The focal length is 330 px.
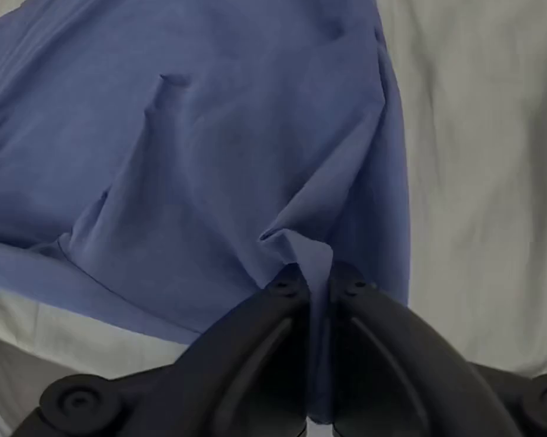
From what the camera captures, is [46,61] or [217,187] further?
[46,61]

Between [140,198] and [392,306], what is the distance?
0.19m

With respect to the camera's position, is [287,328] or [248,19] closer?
[287,328]

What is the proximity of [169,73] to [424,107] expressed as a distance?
190 millimetres

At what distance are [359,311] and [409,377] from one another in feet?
0.08

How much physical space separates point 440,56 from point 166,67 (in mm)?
208

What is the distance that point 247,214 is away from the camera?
0.19m

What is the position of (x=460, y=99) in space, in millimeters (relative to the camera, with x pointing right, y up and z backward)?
(115, 68, -173)

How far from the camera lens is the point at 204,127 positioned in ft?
0.68

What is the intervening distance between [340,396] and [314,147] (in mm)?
129

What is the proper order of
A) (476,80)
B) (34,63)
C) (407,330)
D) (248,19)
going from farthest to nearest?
(34,63), (248,19), (476,80), (407,330)

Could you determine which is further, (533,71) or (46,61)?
(46,61)

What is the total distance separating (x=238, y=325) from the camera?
8.3 cm

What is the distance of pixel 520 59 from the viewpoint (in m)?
0.17

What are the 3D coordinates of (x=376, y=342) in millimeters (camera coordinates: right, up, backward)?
(23, -30, -73)

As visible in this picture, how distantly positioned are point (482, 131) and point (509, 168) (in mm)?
28

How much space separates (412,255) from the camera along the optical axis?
0.549 ft

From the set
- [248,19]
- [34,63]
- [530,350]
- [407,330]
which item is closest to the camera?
[407,330]

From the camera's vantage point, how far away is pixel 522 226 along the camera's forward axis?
15.2cm

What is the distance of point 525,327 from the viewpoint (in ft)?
0.47

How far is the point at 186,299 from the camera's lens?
0.21m

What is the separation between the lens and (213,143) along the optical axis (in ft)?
0.67

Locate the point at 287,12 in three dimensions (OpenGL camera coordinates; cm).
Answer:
(0.8, 14.6, -20.7)
